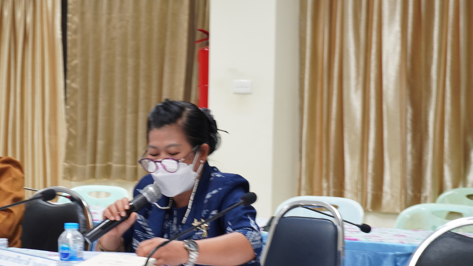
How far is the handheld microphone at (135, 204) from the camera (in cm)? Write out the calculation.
Edge pixels: (84, 236), (160, 188)
Actual span across the line of sight: about 21.5 cm
Apparent span = sqrt((160 - 84)^2 + (236 - 188)^2) = 90 px
Focal length: about 1180 px
Depth = focal length * actual span / apparent span = 1180 * 21.5 / 90 = 281.9 cm
